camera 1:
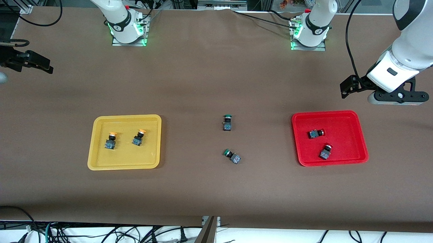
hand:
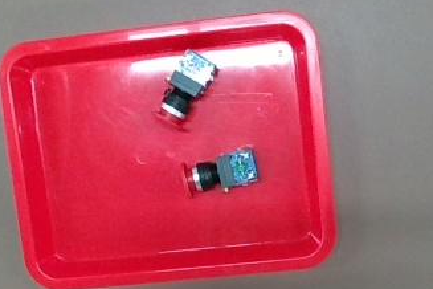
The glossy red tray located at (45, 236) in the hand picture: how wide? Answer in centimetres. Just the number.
32.9

